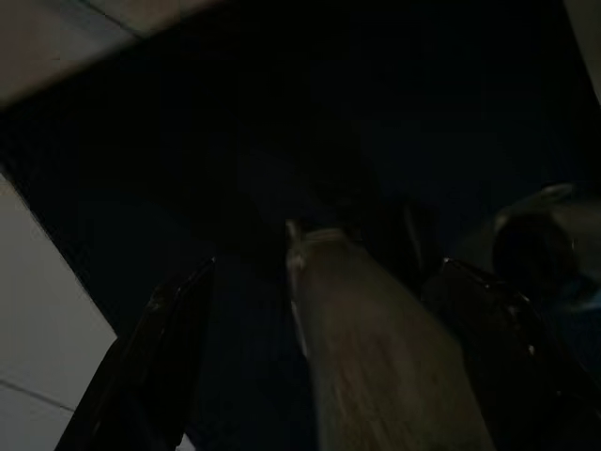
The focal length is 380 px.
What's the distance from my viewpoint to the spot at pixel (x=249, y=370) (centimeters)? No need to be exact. 67 centimeters or so.
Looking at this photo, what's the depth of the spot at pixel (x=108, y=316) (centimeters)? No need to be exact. Depth: 63 centimeters.
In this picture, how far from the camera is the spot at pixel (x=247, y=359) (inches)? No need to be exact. Approximately 26 inches.
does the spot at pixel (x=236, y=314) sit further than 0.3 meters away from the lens Yes
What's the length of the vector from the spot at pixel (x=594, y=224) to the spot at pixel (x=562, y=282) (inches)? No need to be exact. I get 2 inches.
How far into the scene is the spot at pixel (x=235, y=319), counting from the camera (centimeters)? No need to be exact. About 65 centimeters from the camera.
